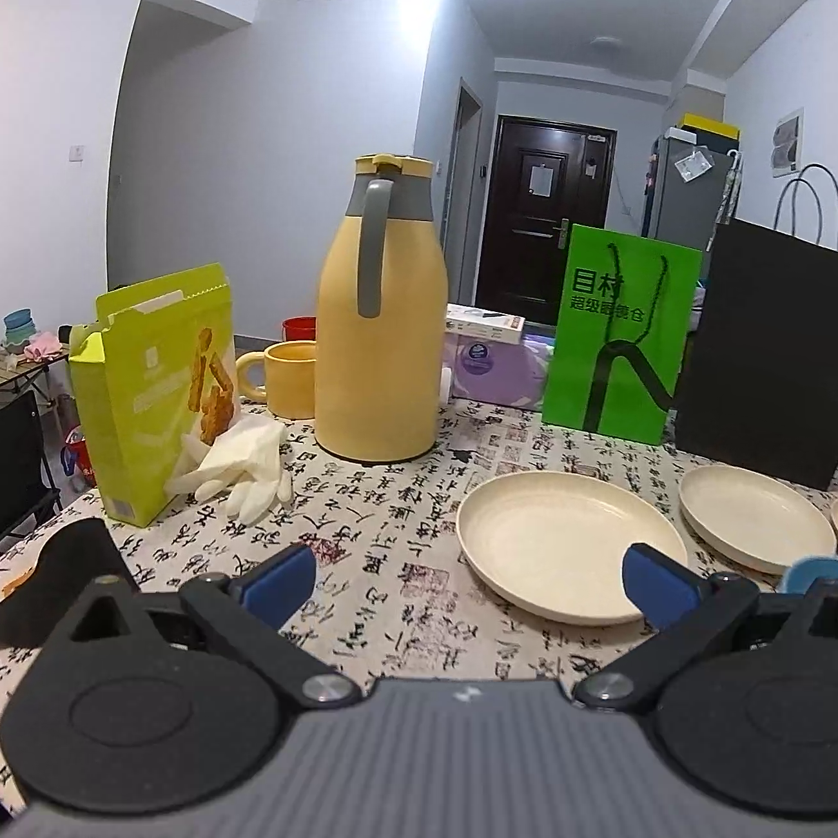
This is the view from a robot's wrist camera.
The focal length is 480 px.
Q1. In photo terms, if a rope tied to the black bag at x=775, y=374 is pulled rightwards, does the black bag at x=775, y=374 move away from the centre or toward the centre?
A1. away from the centre

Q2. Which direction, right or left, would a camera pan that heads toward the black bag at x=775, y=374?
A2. right

